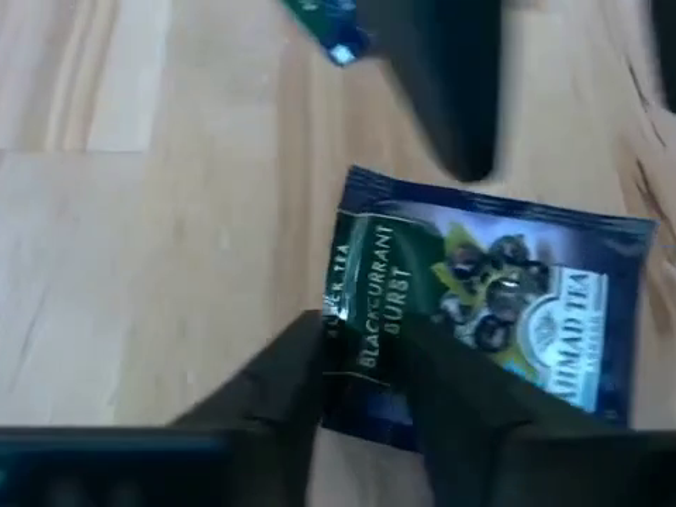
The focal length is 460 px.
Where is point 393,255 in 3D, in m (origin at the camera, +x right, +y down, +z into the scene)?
(0.012, 0.000, 0.099)

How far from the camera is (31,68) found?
5.62 inches

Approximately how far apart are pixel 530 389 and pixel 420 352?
22 millimetres

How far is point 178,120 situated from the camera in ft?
0.461

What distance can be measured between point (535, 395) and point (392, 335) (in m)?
0.032

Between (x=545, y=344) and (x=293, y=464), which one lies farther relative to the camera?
(x=545, y=344)

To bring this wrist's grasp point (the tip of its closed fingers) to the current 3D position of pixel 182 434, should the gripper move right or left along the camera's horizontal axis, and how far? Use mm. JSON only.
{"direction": "left", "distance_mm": 19}

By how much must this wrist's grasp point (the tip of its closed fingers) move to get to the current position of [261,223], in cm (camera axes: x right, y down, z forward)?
(-3.0, -2.9, 2.4)

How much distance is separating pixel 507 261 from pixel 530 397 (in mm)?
38

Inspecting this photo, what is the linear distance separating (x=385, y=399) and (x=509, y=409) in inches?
1.31

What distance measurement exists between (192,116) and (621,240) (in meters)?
0.122

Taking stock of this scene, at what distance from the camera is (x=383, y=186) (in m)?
0.103

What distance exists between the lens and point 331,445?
0.112 metres

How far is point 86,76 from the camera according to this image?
0.143m

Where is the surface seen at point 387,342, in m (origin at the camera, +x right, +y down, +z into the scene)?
(0.010, 0.018, 0.095)

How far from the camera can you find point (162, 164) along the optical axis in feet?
0.448

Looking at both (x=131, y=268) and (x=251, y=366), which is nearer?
(x=251, y=366)

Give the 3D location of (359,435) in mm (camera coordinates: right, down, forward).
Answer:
(4, 37, 92)

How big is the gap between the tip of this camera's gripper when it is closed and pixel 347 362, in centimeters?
1.7

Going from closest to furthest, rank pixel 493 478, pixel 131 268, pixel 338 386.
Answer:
pixel 493 478 → pixel 338 386 → pixel 131 268

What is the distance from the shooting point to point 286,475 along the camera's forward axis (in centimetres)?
5.8

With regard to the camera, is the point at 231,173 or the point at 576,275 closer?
the point at 576,275

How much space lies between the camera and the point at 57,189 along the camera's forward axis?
0.132 meters

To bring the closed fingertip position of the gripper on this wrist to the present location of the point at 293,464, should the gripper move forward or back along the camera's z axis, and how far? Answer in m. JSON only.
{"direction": "back", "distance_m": 0.046}

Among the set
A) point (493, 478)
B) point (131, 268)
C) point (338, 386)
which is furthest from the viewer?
point (131, 268)

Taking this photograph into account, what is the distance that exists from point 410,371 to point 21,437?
71 mm

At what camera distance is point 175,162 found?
0.137 metres
